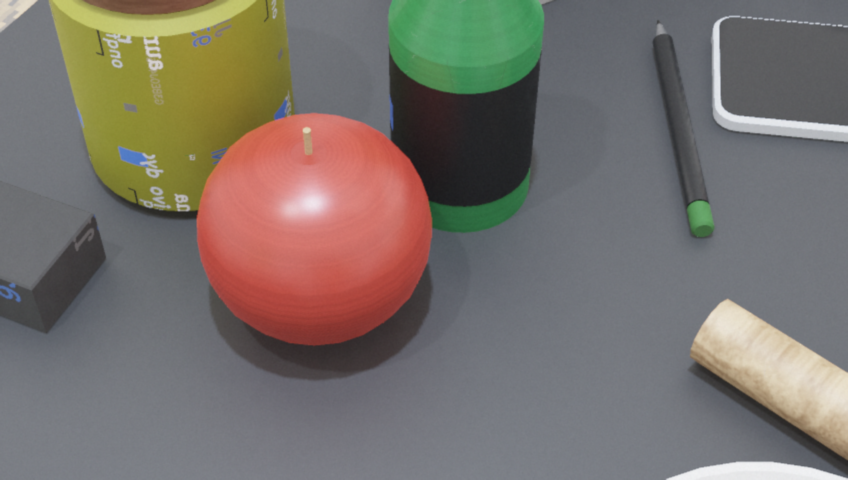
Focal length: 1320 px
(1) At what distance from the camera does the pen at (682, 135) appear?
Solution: About 538 mm.
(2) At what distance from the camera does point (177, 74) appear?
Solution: About 461 mm.
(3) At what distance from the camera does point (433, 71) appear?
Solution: About 455 mm.
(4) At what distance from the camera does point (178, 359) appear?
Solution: About 473 mm.
